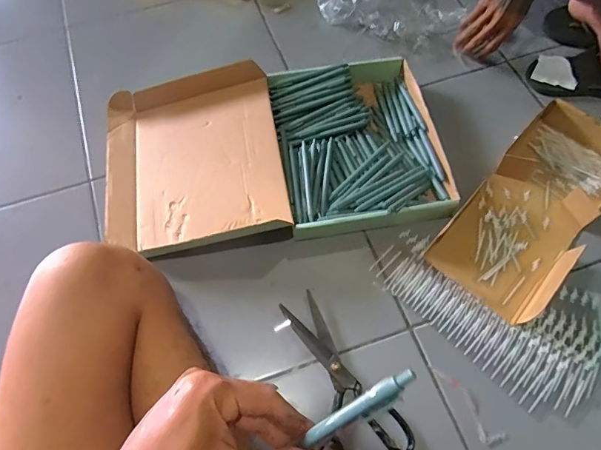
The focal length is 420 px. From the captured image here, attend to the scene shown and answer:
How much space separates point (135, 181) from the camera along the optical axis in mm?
689

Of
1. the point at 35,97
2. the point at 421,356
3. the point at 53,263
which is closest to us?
the point at 53,263

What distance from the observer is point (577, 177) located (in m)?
0.712

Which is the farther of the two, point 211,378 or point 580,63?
point 580,63

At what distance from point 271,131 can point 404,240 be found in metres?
0.275

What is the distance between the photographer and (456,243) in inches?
25.89

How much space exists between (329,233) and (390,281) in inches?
4.62

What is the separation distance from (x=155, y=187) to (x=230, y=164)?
13.0 cm

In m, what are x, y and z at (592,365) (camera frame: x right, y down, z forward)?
(0.391, 0.188, 0.587)

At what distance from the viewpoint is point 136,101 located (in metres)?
0.734

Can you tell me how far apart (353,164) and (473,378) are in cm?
35.6

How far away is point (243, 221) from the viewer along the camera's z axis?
0.627 m

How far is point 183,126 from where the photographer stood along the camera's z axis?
716 mm

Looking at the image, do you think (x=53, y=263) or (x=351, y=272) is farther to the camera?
(x=351, y=272)

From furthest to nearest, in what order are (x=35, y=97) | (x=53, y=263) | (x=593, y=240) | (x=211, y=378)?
(x=35, y=97)
(x=593, y=240)
(x=53, y=263)
(x=211, y=378)

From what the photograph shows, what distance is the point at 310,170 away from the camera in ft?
2.198

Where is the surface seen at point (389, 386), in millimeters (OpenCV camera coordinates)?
(50, 92, 240)

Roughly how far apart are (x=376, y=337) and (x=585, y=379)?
10.83 inches

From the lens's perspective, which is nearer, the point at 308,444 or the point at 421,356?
the point at 308,444

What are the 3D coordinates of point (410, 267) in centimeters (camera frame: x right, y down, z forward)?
(16.6, 6.4, 64.3)

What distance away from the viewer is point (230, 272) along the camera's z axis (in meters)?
0.623

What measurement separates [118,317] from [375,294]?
0.364 m

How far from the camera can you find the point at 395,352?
0.590m
